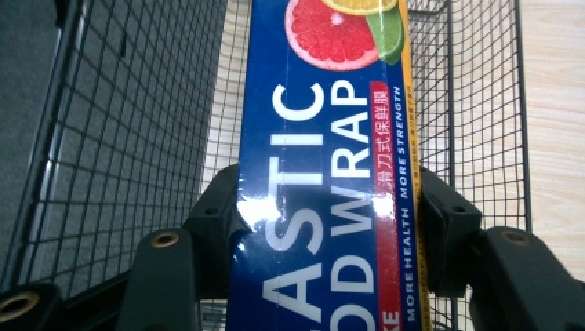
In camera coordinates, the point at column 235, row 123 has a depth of thirty-four centimetres.
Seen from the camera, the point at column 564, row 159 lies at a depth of thirty-four centimetres.
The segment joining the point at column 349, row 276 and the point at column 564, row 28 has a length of forty-eight centimetres.
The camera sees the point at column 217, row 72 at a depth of thirty-four centimetres.
